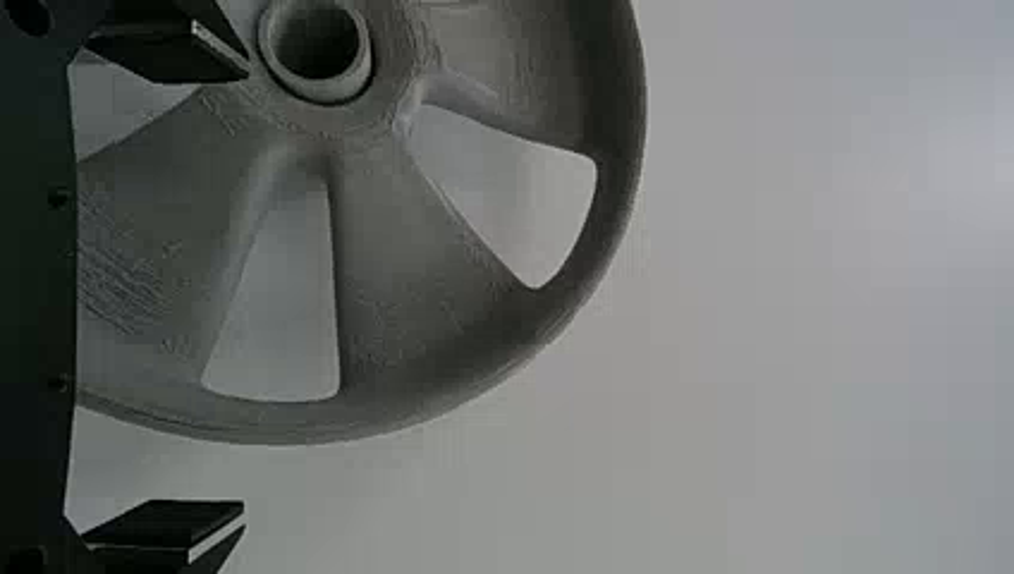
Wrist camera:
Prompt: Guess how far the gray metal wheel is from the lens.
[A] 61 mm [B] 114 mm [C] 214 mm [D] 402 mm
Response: C

